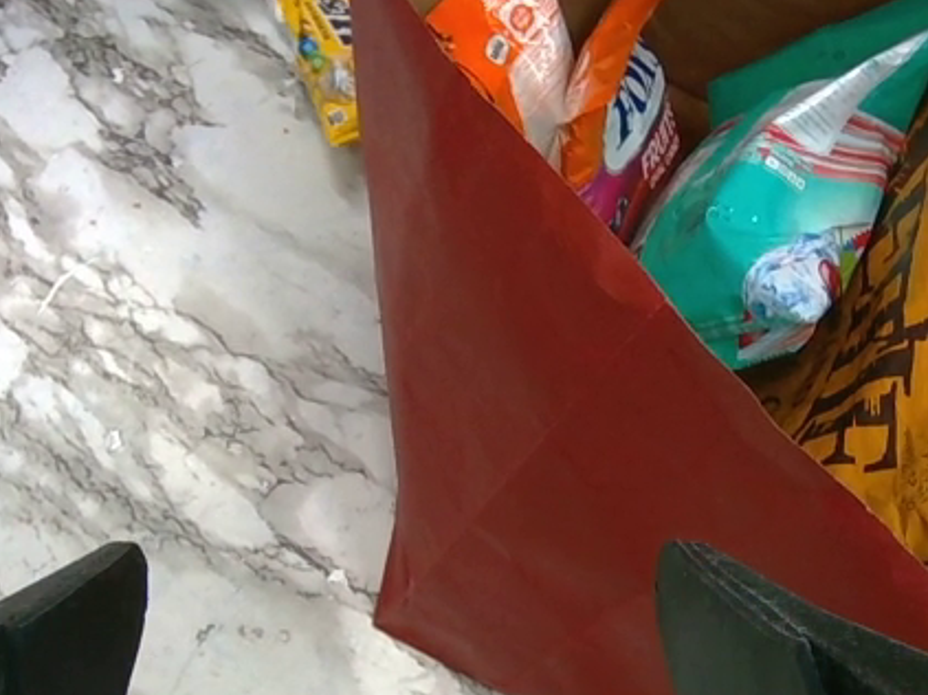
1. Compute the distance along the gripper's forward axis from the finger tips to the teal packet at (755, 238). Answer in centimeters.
14.4
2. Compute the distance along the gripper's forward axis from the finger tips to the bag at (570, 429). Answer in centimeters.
7.1
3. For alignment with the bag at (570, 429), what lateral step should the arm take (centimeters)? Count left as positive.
-4.3
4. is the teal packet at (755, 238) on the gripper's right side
Yes.
